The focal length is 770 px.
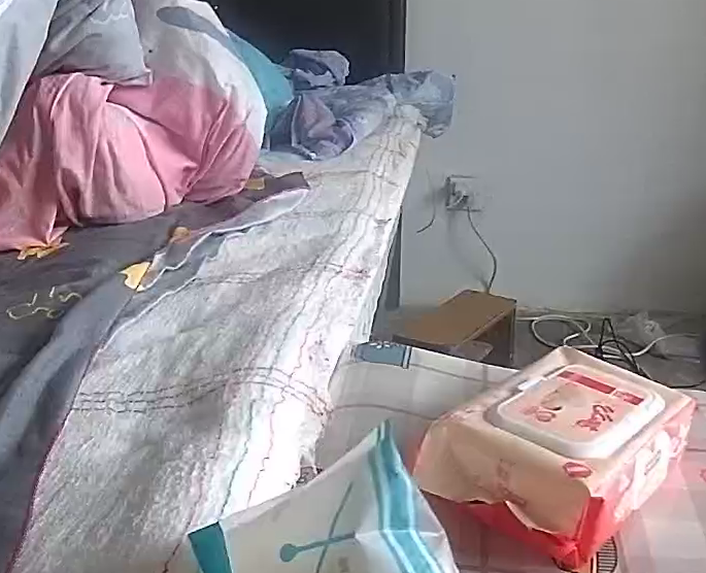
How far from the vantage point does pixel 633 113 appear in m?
1.781

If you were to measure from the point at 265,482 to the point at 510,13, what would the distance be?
161.6 cm

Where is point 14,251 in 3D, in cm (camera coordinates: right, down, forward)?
(-41.8, -5.9, 89.6)

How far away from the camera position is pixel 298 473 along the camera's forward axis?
42.9 cm

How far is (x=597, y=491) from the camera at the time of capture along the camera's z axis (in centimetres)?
37.3

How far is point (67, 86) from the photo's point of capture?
0.867 metres

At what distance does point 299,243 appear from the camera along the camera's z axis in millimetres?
808

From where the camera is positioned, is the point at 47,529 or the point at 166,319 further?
the point at 166,319

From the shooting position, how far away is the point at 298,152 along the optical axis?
4.234 feet

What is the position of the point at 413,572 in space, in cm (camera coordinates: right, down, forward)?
(1.7, 8.2, 21.0)

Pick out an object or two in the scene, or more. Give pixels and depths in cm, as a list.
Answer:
- bed (202,373): 50.7 cm

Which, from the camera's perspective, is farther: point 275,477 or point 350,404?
point 350,404

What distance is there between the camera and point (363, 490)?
21.5 centimetres

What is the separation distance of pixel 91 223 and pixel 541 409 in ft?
2.218

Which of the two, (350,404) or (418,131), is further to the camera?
(418,131)

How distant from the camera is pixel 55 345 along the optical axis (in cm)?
54.5

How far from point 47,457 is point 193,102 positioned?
61.3 centimetres

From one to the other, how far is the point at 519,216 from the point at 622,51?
49.7 centimetres
